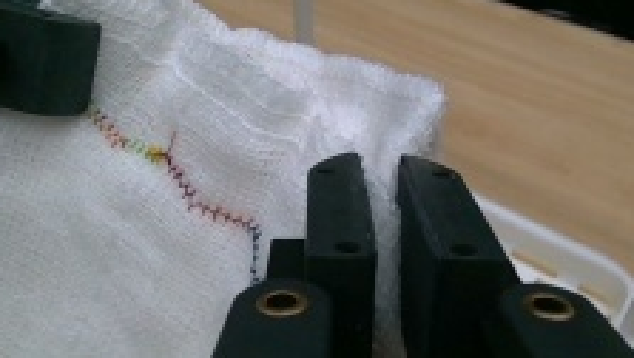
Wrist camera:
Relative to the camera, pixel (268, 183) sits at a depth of 12 cm.
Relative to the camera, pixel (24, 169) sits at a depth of 14 cm.
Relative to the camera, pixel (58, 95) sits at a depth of 14 cm.
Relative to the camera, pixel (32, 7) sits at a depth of 14 cm.
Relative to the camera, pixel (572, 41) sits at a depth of 46 cm.
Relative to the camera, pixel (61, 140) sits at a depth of 15 cm.
